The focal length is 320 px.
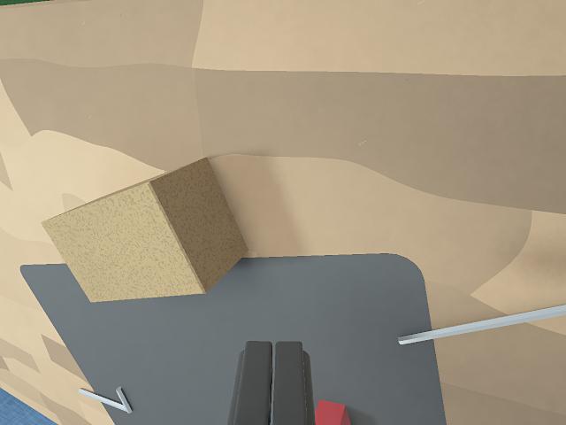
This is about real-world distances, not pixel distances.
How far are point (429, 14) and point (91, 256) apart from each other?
0.602 feet

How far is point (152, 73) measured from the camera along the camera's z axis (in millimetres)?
154

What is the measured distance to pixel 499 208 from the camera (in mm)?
116

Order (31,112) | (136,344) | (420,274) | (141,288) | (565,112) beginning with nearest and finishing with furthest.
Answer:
(565,112)
(420,274)
(141,288)
(31,112)
(136,344)

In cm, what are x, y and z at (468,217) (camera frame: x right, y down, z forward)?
(7.1, 0.2, 12.2)

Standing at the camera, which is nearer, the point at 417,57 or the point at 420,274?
the point at 417,57

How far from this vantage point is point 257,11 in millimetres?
122

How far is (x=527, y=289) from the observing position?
12.4cm

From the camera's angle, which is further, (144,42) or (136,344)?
(136,344)

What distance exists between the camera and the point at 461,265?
0.428ft

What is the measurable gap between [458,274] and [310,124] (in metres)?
0.09

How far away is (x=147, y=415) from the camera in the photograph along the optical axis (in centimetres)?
32.8

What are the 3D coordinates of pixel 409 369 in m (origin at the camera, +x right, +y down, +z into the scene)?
(0.065, 0.080, 0.163)

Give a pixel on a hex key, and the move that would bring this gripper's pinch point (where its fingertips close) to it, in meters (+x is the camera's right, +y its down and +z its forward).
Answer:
[109,400], offset (-0.186, 0.163, 0.254)

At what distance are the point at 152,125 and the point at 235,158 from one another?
0.05m

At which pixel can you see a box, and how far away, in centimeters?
(151, 237), 14.1 centimeters

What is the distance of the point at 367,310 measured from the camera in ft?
0.52

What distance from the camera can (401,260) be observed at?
140mm

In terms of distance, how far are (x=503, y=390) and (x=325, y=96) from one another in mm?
154
